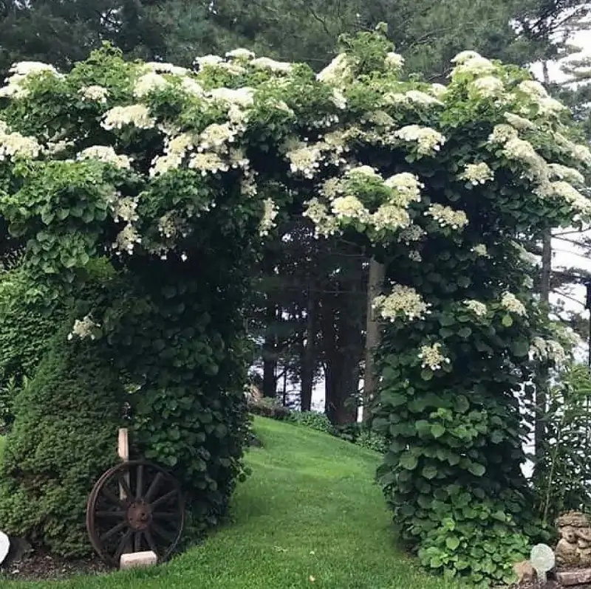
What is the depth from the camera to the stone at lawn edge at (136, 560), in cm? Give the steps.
Opposite edges: (119, 562), (157, 558)
True span across the line of sight ≈ 23.6 cm
Span in the image = sqrt((157 - 119)^2 + (562 - 558)^2) = 38 px
Focal length ≈ 730 px
Depth = focal length * true span / span in the image = 730 * 23.6 / 38 = 453.4 cm
